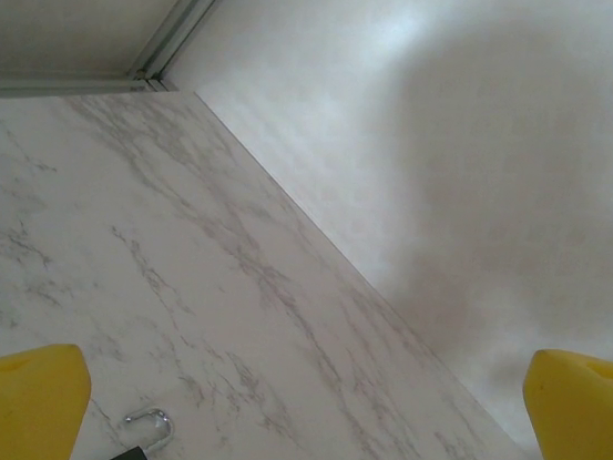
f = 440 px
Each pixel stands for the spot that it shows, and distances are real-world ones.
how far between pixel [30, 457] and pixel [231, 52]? Estimated: 62.3 cm.
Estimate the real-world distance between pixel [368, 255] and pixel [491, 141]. roughly 23.3 cm
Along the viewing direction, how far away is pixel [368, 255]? The depth is 66.0 cm.
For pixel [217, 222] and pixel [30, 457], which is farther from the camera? I'd go with pixel [217, 222].
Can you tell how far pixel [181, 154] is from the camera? It's 50.8 cm away.
